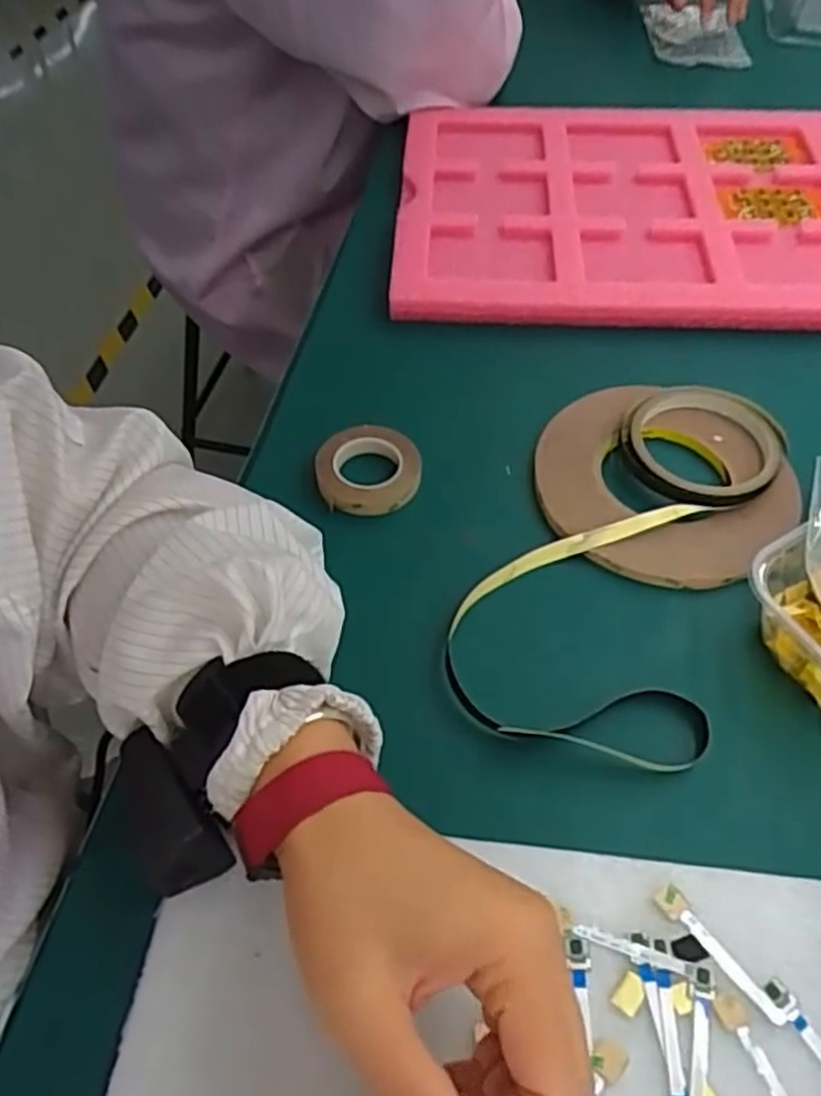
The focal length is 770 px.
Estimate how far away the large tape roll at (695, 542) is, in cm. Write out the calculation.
Edges: (534, 488), (799, 488)
Real size ≈ 16.1 cm
Apparent size = 799 - 534 = 265 px
Distance = focal length · real size / apparent size = 770 · 16.1 / 265 = 46.8 cm
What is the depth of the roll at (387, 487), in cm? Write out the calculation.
Edges: (313, 470), (421, 470)
Real size ≈ 6.6 cm
Apparent size = 421 - 313 = 108 px
Distance = focal length · real size / apparent size = 770 · 6.6 / 108 = 47.1 cm
